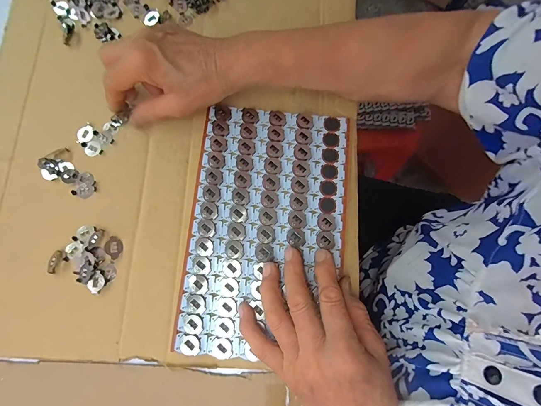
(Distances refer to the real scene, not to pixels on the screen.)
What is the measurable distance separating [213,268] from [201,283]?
1.7 centimetres

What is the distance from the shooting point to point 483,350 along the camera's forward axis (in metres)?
0.204

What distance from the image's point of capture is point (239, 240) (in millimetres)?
285

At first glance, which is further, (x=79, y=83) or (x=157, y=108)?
(x=79, y=83)

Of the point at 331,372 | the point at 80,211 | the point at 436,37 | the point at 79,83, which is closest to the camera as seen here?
the point at 331,372

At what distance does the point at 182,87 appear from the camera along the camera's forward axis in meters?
0.255

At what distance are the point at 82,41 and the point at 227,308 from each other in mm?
344

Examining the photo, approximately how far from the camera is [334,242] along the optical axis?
28.6 centimetres

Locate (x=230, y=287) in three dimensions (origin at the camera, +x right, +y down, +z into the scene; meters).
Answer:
(-0.039, 0.081, 0.276)

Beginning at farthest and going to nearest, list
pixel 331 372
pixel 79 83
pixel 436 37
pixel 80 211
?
1. pixel 79 83
2. pixel 80 211
3. pixel 436 37
4. pixel 331 372

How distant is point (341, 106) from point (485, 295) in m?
0.222

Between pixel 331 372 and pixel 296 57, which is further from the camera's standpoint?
pixel 296 57

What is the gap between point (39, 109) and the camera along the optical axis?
31.8 centimetres

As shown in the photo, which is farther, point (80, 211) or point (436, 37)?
point (80, 211)

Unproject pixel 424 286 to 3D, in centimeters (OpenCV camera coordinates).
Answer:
(15.1, 8.1, 27.9)

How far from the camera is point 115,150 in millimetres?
307

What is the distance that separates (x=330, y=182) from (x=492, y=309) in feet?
0.552

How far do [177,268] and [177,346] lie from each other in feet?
0.233

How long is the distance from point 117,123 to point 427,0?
1.618 m

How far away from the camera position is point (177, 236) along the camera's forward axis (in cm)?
28.8

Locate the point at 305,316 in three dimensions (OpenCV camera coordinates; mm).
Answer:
(29, 92, 233)

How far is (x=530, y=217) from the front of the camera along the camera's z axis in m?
0.217

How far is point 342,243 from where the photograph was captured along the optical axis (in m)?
0.288
